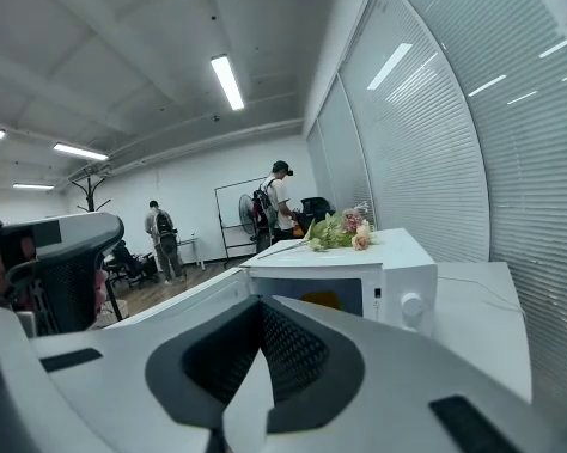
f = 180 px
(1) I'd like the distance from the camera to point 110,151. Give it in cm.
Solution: About 347.7 cm.
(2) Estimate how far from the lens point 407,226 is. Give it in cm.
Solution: About 135.1 cm.
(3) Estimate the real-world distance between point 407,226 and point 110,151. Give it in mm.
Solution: About 6547 mm.
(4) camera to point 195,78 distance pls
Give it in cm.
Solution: About 255.3 cm.
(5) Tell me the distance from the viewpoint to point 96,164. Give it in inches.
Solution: About 133.6 in.
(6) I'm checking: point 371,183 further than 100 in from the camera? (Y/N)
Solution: N.
